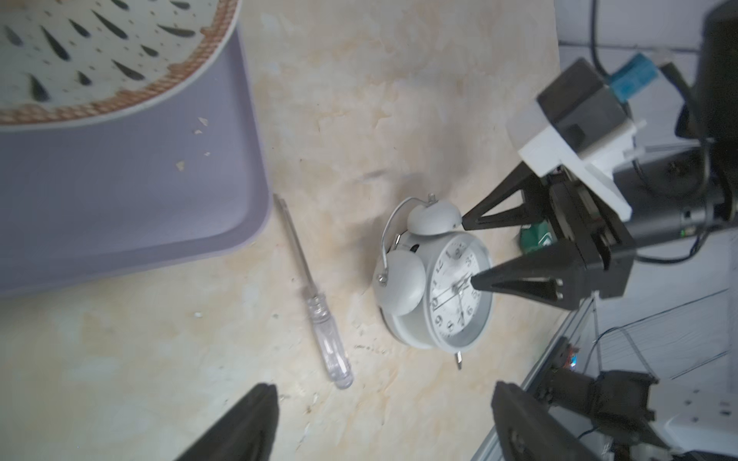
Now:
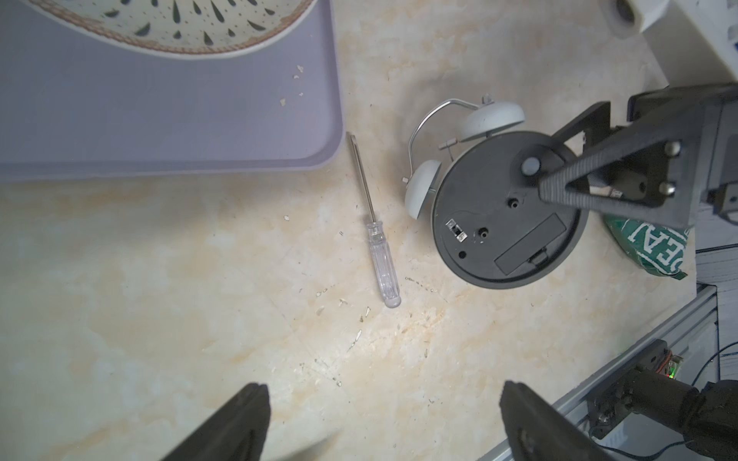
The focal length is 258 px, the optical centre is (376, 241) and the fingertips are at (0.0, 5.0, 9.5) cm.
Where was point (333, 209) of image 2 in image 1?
[262, 289]
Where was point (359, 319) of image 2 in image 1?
[306, 410]
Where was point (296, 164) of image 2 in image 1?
[209, 247]
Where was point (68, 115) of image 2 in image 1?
out of view
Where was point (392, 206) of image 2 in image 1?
[335, 270]
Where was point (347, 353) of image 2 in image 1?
[294, 455]
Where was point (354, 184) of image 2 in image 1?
[288, 253]
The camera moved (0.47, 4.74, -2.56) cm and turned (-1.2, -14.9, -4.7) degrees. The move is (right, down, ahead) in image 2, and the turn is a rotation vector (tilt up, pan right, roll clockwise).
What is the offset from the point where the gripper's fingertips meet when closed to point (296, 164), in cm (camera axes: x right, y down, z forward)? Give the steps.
Match in image 1: (209, 247)
Lens distortion: small, but non-square pixels can throw off triangulation
Depth ≈ 19.4 cm
Right of the camera ≈ -6.0 cm
Down from the camera ≈ -5.4 cm
From the fingertips = (right, down, depth) − fingertips = (-6.0, -5.4, 19.4) − (0.0, 5.0, 9.5) = (-6.0, -10.4, 9.9) cm
Between the fingers? no
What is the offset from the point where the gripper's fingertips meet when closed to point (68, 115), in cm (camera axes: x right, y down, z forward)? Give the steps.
Match in image 1: out of view, so can't triangulate
Depth ≈ 14.8 cm
Right of the camera ≈ -17.6 cm
Down from the camera ≈ -6.8 cm
From the fingertips = (right, down, depth) − fingertips = (-17.6, -6.8, 14.8) − (0.0, 5.0, 9.5) = (-17.6, -11.8, 5.3) cm
Between the fingers? no
